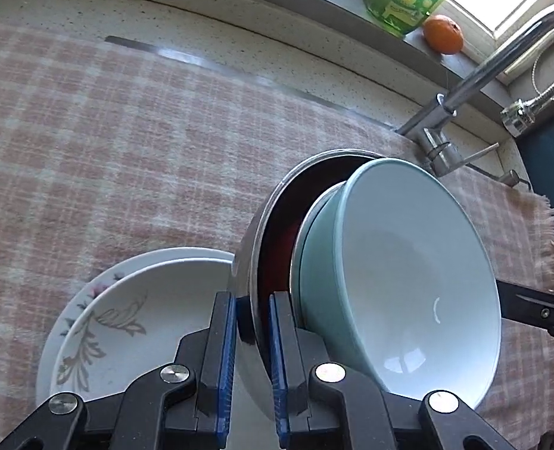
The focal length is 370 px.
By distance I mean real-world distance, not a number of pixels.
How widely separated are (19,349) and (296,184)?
7.92 inches

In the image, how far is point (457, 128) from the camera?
626 millimetres

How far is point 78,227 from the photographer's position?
23.0 centimetres

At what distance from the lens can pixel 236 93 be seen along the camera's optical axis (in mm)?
353

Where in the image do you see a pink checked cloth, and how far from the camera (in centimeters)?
(70,169), 24.2 centimeters

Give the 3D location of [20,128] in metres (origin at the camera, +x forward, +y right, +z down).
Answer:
(0.232, -0.203, -0.075)

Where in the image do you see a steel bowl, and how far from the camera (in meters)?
(261,229), 0.126 meters

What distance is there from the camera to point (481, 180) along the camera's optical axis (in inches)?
20.61

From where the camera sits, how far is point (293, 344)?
9.4 cm

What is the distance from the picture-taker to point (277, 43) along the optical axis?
47.3 centimetres

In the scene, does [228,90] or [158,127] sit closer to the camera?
[158,127]

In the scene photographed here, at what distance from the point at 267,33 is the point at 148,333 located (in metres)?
0.428

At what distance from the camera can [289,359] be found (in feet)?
0.287

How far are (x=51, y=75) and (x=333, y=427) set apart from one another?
0.336 metres

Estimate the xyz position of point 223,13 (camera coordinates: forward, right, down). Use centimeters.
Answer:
(42.9, -6.9, -28.4)

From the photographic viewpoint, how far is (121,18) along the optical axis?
366mm

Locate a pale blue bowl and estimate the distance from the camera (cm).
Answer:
[404, 283], 16.4 cm

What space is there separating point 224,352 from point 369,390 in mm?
38

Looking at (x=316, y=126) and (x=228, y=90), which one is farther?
(x=316, y=126)
